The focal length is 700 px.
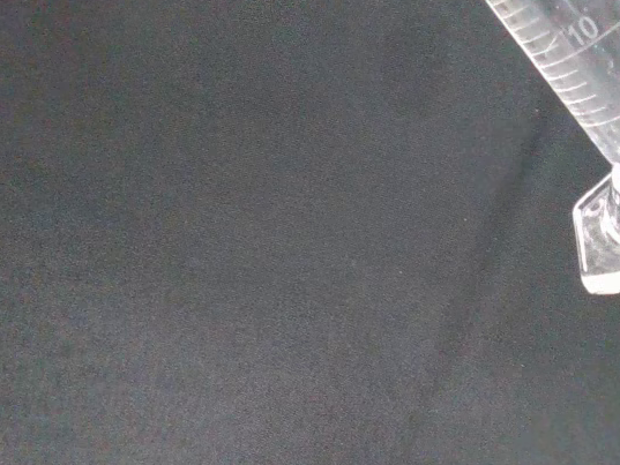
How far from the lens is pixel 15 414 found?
0.263m

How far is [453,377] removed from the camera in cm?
31.7

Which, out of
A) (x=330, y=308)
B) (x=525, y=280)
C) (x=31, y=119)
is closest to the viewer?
(x=31, y=119)

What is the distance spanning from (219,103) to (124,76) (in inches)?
1.42

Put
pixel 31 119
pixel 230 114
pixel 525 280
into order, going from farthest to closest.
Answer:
pixel 525 280 → pixel 230 114 → pixel 31 119

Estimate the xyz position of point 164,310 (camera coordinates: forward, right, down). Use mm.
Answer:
(275, -57, 31)

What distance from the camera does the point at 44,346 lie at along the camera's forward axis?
0.264 meters

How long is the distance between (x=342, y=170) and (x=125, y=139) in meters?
0.086

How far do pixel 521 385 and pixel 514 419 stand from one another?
1.6 cm

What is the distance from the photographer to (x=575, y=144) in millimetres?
321

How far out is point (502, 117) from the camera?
1.013 ft

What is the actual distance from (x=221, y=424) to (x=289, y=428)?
0.029m

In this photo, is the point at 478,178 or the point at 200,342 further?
the point at 478,178

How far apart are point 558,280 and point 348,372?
0.356 ft

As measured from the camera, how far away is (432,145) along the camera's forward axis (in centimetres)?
30.1

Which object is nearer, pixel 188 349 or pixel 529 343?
pixel 188 349

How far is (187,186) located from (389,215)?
86 mm

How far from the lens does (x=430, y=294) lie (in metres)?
0.309

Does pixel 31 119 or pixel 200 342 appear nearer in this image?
pixel 31 119

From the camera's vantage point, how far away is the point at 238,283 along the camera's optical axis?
0.928ft

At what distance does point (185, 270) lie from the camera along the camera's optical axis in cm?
27.6

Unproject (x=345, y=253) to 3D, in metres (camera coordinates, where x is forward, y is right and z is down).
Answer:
(0.295, 0.015, 0.009)

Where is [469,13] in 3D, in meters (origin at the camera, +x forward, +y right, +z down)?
(0.298, 0.066, -0.092)
